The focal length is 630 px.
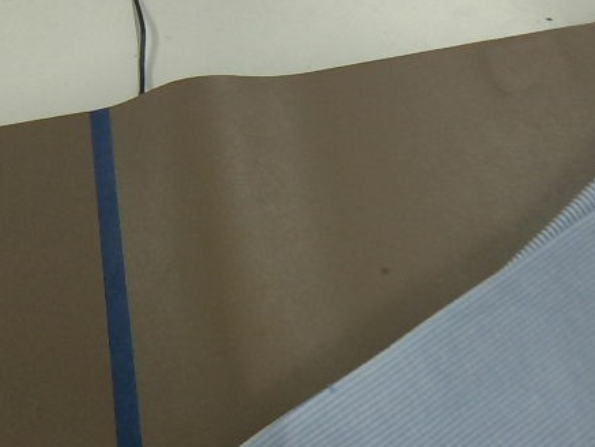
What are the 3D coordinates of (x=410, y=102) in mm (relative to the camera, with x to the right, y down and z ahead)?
(57, -61, 319)

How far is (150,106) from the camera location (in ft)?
1.039

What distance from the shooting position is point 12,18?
48.8 centimetres

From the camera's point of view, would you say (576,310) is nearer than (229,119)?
Yes

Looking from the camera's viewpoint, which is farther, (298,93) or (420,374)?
(298,93)

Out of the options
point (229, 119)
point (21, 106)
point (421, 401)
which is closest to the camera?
point (421, 401)

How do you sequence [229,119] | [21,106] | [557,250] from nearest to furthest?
[557,250] → [229,119] → [21,106]

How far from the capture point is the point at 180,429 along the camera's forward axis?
0.852ft

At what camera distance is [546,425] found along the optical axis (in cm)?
25.2

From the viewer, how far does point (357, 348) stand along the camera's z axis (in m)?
0.270

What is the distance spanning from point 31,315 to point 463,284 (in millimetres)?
191

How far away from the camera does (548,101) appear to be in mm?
317

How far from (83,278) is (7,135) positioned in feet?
0.291

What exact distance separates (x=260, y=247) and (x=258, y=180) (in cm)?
3.3

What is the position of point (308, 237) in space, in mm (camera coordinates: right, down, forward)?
(5, 7, 291)

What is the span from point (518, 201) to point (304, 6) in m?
0.261

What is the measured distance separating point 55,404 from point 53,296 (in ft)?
0.156

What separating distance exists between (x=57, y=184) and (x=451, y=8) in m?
0.318

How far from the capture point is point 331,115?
31.8 cm

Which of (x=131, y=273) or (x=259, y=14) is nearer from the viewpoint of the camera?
(x=131, y=273)

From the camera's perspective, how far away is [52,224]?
301mm

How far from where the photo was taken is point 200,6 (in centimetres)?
48.7

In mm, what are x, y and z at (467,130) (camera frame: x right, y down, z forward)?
(84, -46, 312)
